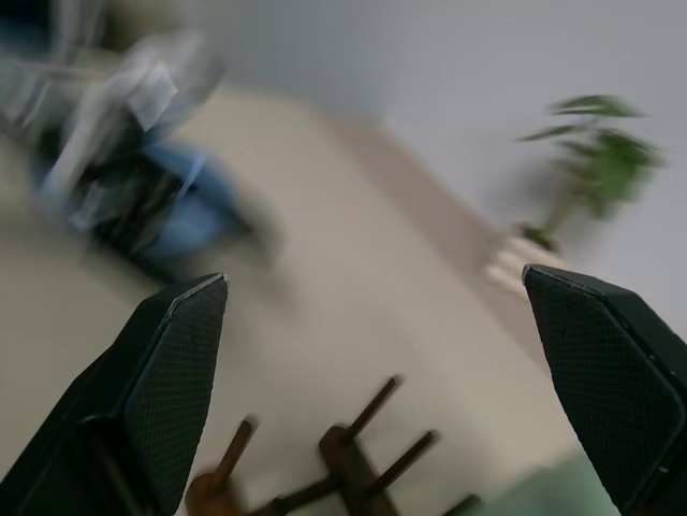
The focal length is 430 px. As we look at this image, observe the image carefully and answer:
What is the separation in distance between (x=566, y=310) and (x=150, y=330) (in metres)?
0.08

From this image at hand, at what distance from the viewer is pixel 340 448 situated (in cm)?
30.3

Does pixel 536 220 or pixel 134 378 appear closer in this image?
pixel 134 378

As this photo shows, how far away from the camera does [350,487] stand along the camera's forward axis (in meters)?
0.29

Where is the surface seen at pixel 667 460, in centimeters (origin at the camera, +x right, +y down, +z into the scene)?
(4.7, 2.9, 6.0)

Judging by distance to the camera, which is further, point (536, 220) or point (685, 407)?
point (536, 220)

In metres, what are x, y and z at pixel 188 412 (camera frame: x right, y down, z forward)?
(-0.028, 0.029, 0.078)

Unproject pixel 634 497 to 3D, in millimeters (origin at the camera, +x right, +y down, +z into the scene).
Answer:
(47, 38, 66)

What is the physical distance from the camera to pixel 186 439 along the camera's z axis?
0.08 m

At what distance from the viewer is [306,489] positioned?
0.28 meters

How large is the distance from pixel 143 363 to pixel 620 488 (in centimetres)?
7.9

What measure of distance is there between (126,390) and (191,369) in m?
0.02

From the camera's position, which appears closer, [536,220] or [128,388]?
[128,388]

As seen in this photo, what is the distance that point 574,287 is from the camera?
0.08 metres

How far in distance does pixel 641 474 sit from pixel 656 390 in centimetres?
1.4

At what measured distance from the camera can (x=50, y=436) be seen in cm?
5.6

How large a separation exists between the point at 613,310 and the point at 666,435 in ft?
0.07

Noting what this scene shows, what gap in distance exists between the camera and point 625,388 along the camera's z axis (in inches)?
2.67

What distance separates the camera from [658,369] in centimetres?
6.2

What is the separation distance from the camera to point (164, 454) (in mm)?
68

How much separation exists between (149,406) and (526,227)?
663 mm
